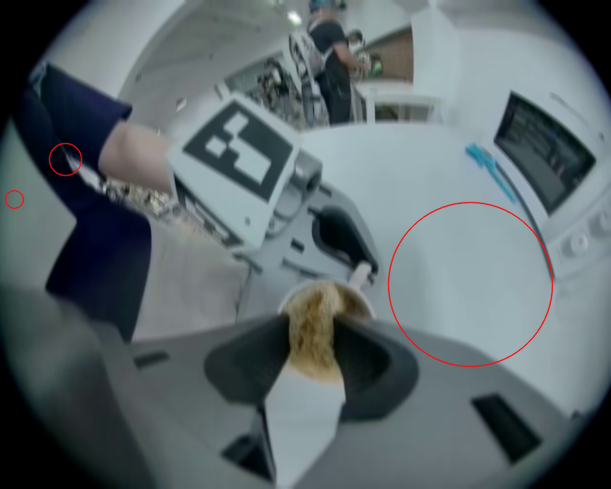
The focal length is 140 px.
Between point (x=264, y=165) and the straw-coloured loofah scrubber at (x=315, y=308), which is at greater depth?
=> straw-coloured loofah scrubber at (x=315, y=308)
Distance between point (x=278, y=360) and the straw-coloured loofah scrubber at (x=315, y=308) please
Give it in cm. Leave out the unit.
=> 4.8
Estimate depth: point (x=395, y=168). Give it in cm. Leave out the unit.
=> 27.7
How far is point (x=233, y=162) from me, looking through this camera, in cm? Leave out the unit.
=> 6.2
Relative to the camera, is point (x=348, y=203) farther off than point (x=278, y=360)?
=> yes
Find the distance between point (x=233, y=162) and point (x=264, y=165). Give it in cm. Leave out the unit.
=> 1.7
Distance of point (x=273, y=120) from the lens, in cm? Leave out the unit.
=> 7.9
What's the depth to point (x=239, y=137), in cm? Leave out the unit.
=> 6.4
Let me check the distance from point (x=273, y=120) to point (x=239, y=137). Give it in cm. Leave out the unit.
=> 3.2
